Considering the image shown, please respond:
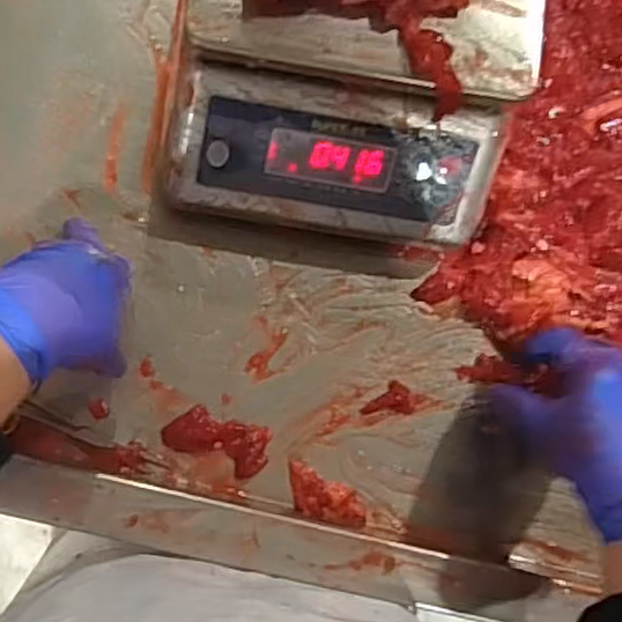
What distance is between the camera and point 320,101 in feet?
1.695

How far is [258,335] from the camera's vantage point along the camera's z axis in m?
0.558

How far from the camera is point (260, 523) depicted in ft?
1.625

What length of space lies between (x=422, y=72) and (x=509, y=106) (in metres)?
0.069

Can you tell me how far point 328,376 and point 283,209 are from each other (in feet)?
0.407

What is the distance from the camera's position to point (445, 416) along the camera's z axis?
0.573m

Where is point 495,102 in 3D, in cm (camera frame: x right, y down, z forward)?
(11.5, -13.2, 52.8)

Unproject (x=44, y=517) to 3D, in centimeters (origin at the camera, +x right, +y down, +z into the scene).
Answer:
(-17.3, 13.4, 46.8)

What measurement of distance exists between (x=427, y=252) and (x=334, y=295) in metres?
0.077

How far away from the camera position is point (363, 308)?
0.582m

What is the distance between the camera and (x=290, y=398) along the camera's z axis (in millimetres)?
553

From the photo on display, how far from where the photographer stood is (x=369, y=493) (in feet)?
1.813

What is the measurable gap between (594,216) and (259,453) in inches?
11.59

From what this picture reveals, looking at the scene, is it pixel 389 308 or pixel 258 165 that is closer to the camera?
pixel 258 165

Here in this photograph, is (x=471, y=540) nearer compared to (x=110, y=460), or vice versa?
(x=110, y=460)

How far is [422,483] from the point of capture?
1.846 ft

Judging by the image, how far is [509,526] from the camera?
0.578 m

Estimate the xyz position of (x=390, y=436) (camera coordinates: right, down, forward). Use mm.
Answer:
(55, 93, 563)

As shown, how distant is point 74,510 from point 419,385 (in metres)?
0.264

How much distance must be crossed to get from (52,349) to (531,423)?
1.058 ft
